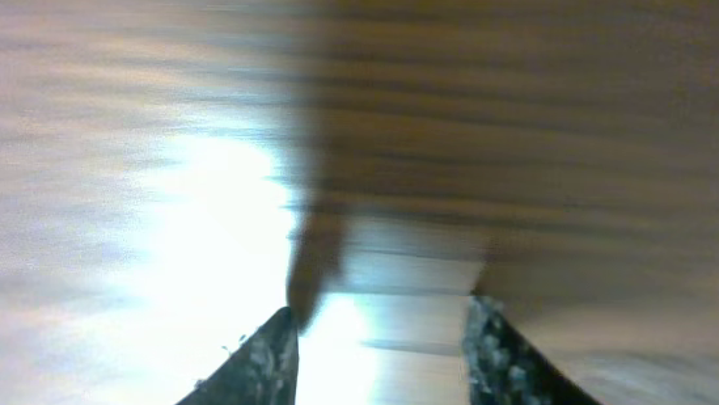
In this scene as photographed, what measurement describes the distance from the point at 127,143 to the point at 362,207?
46 millimetres

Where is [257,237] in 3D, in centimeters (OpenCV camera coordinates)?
(-2.1, 0.7, 8.9)

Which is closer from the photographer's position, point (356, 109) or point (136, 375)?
point (356, 109)

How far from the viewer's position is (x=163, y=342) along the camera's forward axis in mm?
104

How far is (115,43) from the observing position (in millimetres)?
73

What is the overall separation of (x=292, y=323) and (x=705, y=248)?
8.9 centimetres

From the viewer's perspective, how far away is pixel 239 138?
7.9 centimetres

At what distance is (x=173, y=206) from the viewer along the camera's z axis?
8.7cm

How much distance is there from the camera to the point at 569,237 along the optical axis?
0.282 ft

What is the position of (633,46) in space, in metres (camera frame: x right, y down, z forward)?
(0.046, -0.026, 0.069)

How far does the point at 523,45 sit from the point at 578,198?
3.2cm

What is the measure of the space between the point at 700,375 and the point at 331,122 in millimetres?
108

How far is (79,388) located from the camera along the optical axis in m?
0.113

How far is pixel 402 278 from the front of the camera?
0.092 meters

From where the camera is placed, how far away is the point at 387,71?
0.238ft

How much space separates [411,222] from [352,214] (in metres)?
0.012

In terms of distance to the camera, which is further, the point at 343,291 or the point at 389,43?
the point at 343,291

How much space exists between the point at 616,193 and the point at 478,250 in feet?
0.094

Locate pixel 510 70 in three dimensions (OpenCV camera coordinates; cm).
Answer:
(2.6, -2.3, 7.1)

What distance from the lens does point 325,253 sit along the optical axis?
9.0 cm
